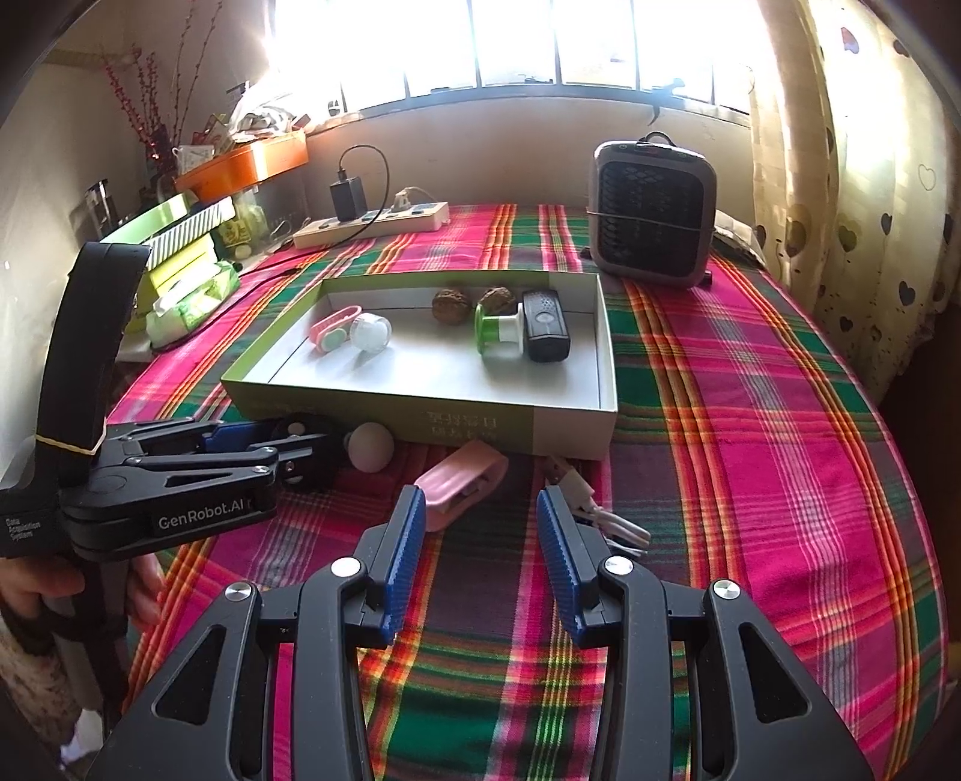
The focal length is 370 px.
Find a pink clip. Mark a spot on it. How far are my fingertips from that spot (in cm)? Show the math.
Where the fingertips would meet: pixel (481, 504), depth ≈ 12.9 cm
Pink clip: pixel (475, 470), depth ≈ 15.7 cm
Forward = object depth - fingertip depth = 15.7 - 12.9 = 2.8 cm
Right of the fingertips ≈ -0.2 cm
Down from the fingertips ≈ -0.7 cm
Total distance = sqrt(forward^2 + right^2 + down^2) = sqrt(2.8^2 + (-0.2)^2 + (-0.7)^2) = 2.9 cm
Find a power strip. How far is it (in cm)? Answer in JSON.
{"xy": [421, 218], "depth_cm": 45.8}
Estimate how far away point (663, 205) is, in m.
0.25
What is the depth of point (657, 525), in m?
0.15
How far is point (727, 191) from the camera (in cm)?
46.1
